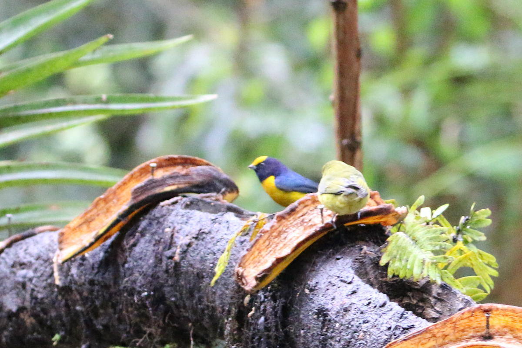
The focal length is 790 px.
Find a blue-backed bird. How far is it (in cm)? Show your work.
Pixel: (281, 181)
Edge pixels: (252, 163), (316, 191)
Size in the image = √((316 - 252)² + (191 - 163)²) = 70 px
True size ≈ 8.5 cm
Depth = focal length · true size / size in the image = 790 · 8.5 / 70 = 95.9 cm
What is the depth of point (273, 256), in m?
0.57
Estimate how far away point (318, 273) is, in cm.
57.4
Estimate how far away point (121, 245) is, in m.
0.70
